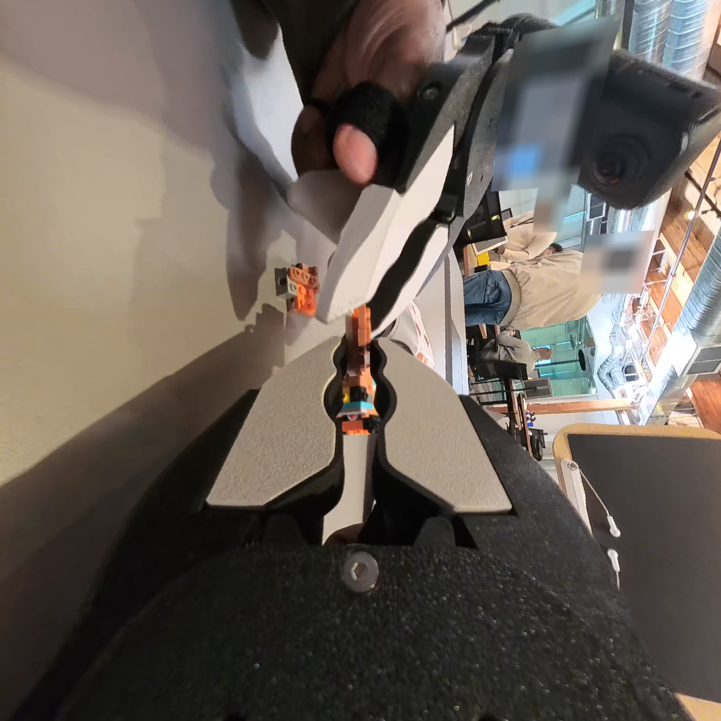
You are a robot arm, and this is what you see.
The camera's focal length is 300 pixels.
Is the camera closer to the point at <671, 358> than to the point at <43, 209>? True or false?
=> False
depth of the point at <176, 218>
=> 13.2cm
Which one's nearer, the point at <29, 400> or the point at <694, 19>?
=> The point at <29, 400>
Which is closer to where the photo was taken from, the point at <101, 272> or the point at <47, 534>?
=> The point at <47, 534>
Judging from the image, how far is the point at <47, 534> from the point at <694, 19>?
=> 535.3cm
